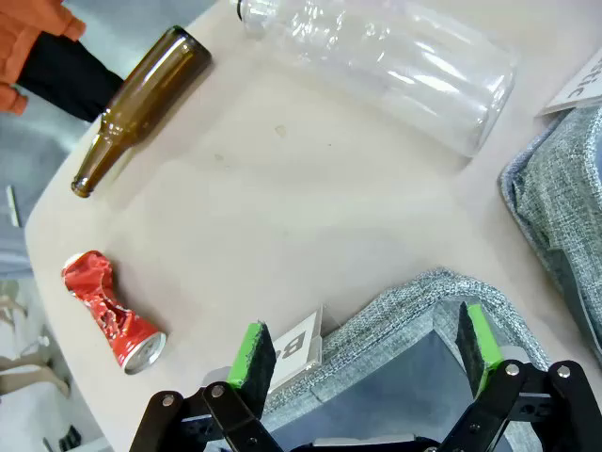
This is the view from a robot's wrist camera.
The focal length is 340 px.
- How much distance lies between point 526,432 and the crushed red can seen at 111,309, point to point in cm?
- 35.5 cm
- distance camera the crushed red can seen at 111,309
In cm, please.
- 26.4 cm
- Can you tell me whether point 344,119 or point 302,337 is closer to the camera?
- Point 302,337
